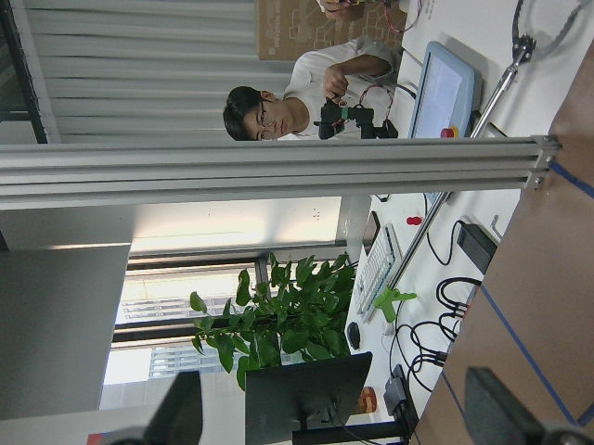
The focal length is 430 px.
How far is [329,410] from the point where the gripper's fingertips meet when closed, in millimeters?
1147

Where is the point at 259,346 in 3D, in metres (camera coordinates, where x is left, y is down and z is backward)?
(0.270, 0.846, -2.948)

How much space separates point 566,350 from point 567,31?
42.7 centimetres

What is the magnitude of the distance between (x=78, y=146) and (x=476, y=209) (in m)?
0.688

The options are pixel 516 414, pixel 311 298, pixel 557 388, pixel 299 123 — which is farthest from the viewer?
pixel 311 298

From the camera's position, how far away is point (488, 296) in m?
0.677

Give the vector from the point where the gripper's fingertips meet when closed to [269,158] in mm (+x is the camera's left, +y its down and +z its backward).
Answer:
(43, -127, -303)

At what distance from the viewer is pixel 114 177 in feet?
1.454

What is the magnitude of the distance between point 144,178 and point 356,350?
54.38 inches

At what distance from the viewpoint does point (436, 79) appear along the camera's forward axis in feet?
2.923

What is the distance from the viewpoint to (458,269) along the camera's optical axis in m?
0.901

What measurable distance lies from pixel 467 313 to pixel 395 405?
59.9 centimetres

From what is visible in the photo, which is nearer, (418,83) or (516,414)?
(516,414)

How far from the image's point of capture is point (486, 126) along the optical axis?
2.570 ft

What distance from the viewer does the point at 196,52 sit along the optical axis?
314.1 cm

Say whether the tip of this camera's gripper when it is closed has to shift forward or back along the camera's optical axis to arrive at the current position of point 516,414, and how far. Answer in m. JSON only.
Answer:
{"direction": "back", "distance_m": 0.048}

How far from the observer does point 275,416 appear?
1175mm

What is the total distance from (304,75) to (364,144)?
1136 mm

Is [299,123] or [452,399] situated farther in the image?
[299,123]

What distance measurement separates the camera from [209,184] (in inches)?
18.39

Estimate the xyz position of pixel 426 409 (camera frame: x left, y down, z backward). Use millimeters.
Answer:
(-271, 398, -918)

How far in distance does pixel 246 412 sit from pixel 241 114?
929mm

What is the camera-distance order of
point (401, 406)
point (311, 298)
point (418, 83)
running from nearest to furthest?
1. point (418, 83)
2. point (401, 406)
3. point (311, 298)

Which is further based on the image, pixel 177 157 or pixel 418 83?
pixel 418 83

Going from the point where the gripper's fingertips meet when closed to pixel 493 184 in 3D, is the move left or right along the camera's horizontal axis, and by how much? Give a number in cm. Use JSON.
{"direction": "right", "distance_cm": 22.7}

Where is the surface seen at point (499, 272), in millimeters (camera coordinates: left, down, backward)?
(-301, 74, -647)

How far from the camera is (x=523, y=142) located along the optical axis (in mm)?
523
